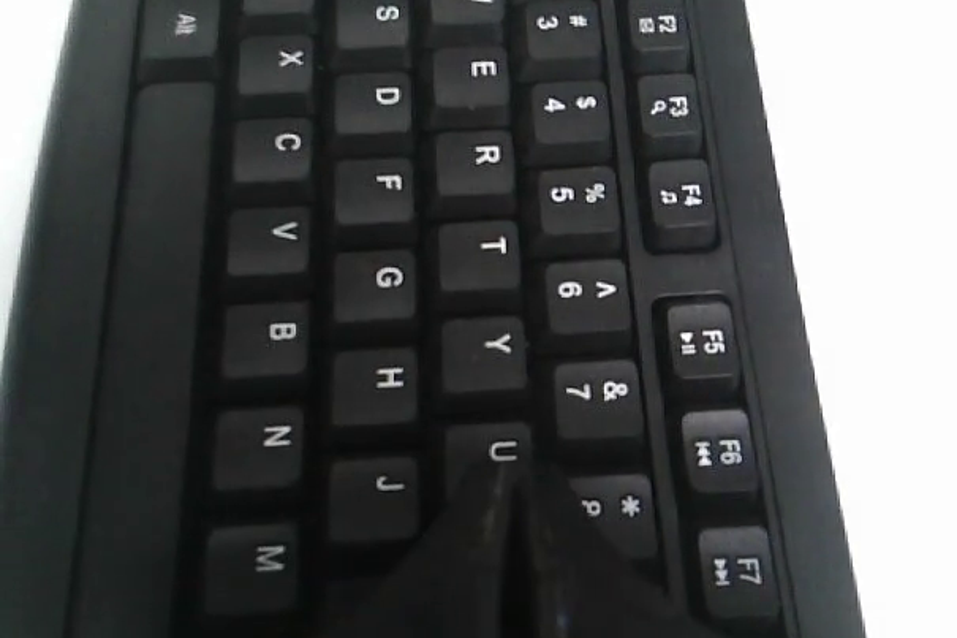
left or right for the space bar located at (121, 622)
Left
